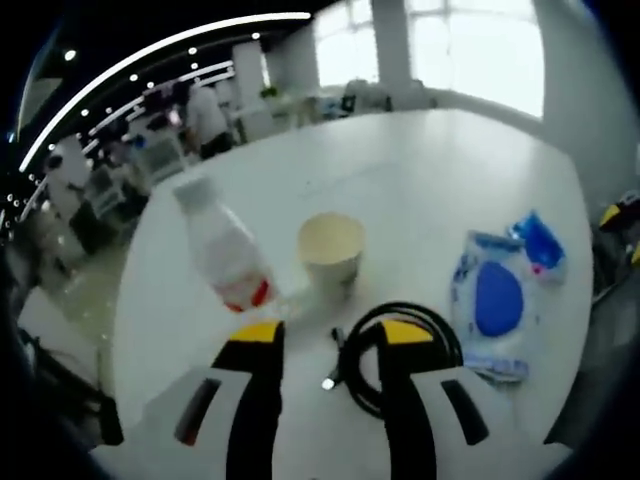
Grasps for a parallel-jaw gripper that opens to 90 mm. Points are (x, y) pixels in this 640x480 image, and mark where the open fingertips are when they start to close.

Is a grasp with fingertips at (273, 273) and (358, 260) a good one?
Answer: No

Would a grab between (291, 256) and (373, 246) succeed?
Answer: Yes

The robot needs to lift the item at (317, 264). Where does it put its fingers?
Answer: [[292, 262], [373, 251]]

